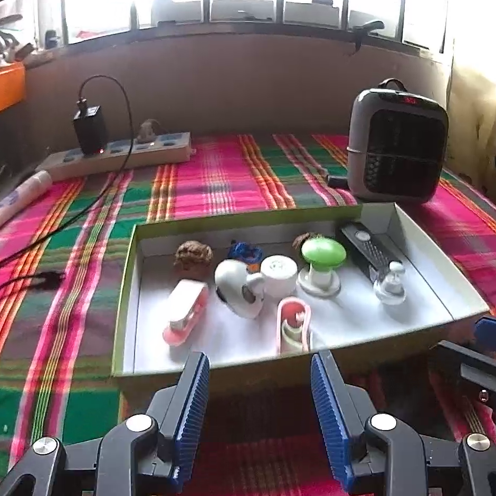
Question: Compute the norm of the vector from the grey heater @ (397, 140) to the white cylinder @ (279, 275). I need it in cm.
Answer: 21.3 cm.

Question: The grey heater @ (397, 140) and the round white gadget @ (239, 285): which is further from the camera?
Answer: The grey heater.

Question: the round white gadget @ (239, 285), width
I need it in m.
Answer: 0.026 m.

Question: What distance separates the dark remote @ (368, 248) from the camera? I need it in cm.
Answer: 25.3 cm.

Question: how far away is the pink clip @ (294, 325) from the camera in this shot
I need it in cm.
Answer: 20.3 cm.

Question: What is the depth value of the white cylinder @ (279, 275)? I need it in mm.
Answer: 230 mm.

